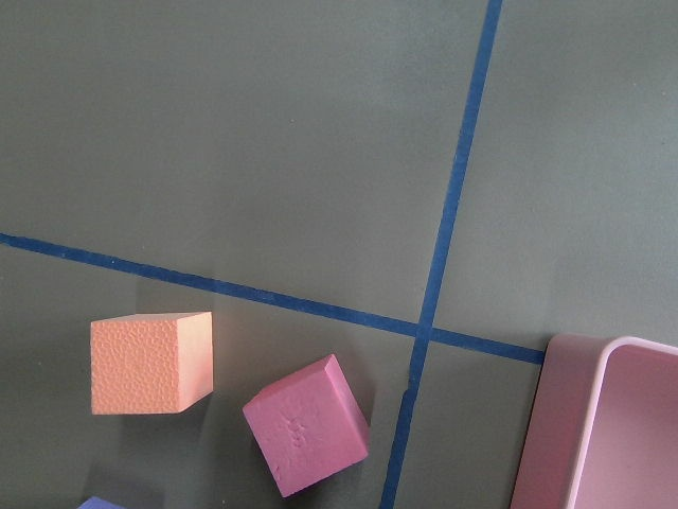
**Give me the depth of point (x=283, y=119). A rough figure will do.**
38 centimeters

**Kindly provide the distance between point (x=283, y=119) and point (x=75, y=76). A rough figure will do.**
17 centimeters

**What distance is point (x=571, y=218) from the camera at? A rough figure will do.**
36 centimeters

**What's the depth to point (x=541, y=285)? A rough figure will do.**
36 centimeters

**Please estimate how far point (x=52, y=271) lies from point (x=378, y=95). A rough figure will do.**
29 centimeters

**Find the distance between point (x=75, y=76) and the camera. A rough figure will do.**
39 centimeters

